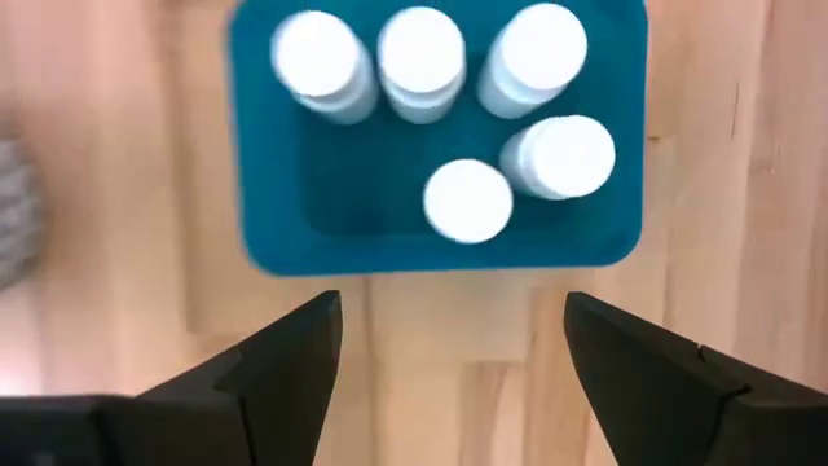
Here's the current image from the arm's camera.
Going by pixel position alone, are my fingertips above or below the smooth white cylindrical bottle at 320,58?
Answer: below
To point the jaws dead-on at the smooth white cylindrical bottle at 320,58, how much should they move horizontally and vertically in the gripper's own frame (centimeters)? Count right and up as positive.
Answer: -5.2, 6.6
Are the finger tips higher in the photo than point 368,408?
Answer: yes
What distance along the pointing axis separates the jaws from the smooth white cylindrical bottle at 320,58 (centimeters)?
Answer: 9.6
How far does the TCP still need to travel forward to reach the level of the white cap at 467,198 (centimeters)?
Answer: 8.4
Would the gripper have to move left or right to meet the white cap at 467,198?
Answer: right
